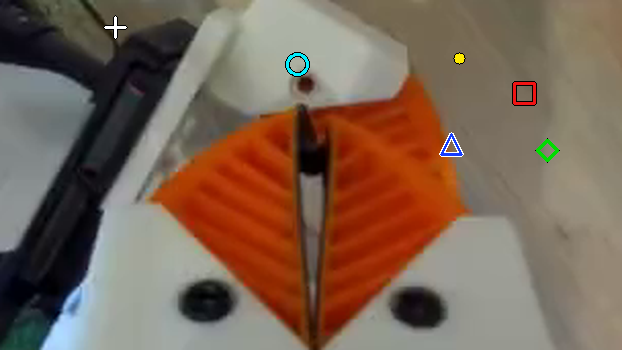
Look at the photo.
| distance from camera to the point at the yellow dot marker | 16 in |
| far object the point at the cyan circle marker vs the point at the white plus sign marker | The point at the white plus sign marker |
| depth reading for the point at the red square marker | 16 in |
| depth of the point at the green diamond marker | 16 in |
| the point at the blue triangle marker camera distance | 16 in |
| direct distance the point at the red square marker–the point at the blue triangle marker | 2 in |
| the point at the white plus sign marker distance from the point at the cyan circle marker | 9 in |
